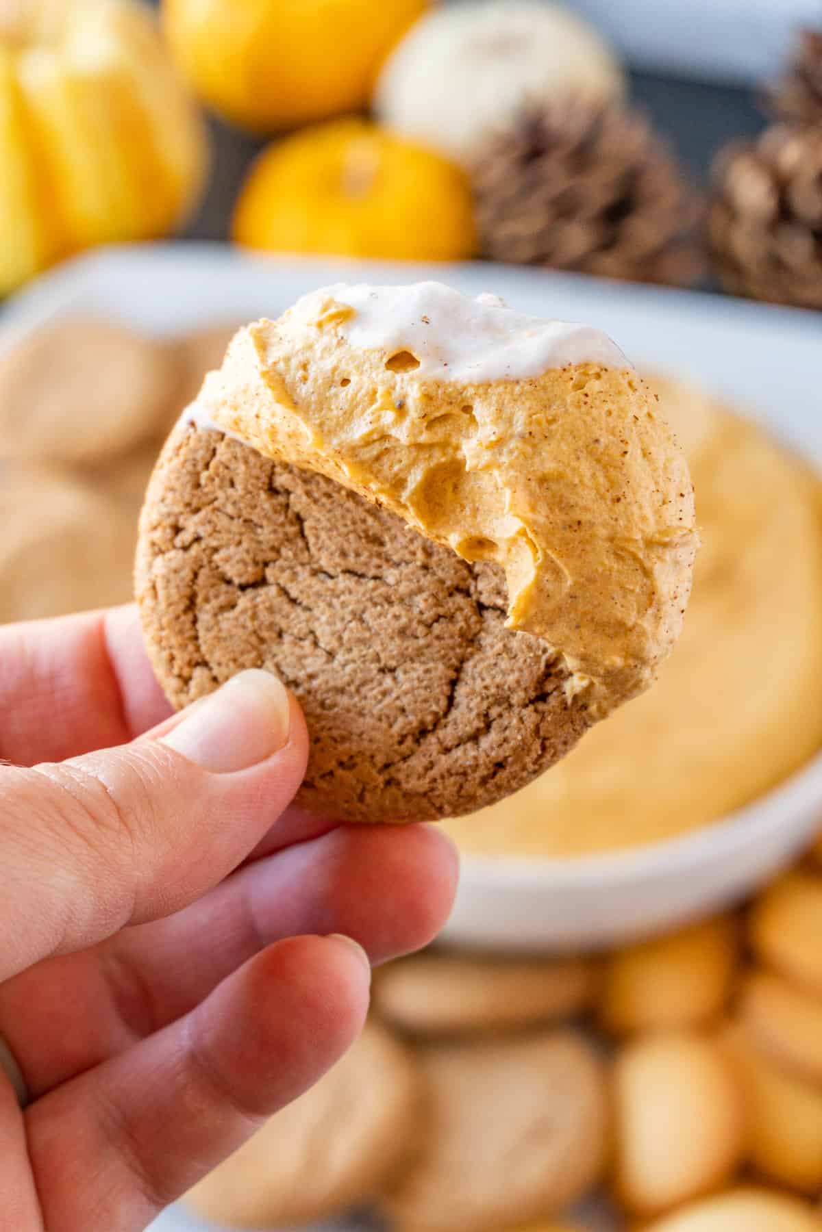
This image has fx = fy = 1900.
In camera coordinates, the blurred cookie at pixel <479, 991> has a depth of 349 mm.
